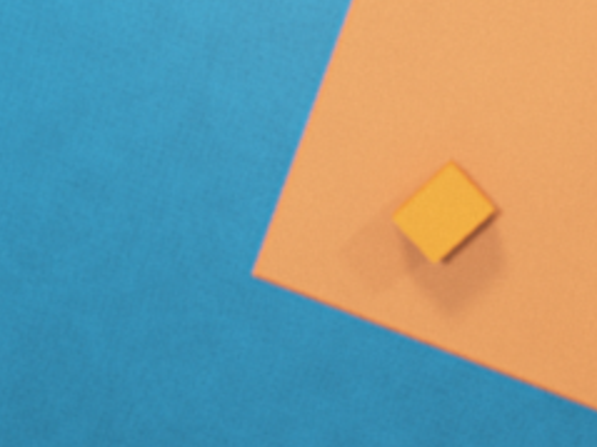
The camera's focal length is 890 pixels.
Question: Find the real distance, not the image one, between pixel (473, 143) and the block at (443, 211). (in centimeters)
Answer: roughly 3.3 cm

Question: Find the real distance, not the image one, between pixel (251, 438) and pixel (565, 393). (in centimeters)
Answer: roughly 108.6 cm

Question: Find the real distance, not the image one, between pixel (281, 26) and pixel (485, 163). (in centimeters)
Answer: roughly 96.6 cm

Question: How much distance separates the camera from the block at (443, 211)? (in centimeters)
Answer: roughly 35.2 cm

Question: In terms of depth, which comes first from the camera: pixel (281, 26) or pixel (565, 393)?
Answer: pixel (565, 393)

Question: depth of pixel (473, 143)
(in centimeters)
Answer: roughly 36.2 cm

